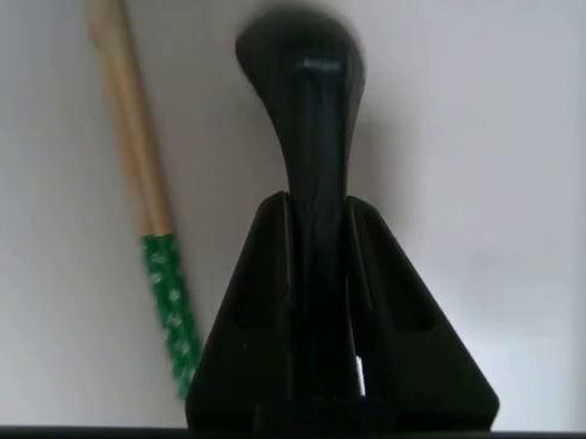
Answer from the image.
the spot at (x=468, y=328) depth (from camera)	18cm
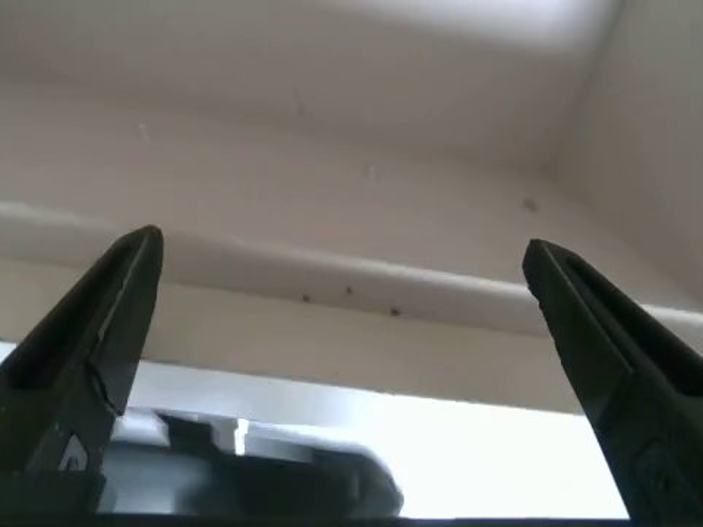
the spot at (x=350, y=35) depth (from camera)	24cm
